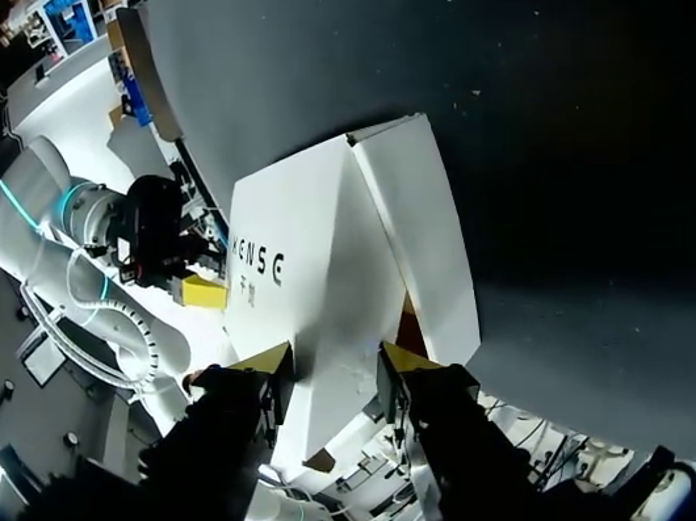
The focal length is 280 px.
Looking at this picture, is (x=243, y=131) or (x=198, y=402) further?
(x=243, y=131)

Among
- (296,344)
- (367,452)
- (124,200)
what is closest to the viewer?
(296,344)

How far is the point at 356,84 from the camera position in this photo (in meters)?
0.115

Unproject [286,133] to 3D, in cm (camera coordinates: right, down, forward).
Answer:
(-4.6, -9.7, 19.2)

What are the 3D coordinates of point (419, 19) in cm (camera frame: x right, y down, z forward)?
(2.7, -8.7, 7.0)

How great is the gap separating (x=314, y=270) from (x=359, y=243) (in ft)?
0.067

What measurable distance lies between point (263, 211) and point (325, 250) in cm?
7.6

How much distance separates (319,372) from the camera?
0.347 feet

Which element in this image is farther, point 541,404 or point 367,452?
point 367,452

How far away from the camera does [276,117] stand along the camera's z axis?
7.48 inches

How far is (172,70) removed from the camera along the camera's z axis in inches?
14.28

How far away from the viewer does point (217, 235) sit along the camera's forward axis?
1.462 m

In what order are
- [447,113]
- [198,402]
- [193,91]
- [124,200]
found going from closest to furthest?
[198,402] → [447,113] → [124,200] → [193,91]

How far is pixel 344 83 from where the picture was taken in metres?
0.119

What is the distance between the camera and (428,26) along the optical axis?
0.070 metres

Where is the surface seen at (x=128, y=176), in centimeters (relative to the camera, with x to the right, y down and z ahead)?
(-249.5, -92.9, 230.8)

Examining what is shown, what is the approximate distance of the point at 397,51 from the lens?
0.087 meters

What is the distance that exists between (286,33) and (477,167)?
0.133m

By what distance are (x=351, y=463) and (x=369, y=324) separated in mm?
6309

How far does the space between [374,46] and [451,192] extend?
0.073 meters

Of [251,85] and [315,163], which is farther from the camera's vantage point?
[251,85]

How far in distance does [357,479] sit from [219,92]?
673.3cm

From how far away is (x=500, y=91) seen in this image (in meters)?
0.069
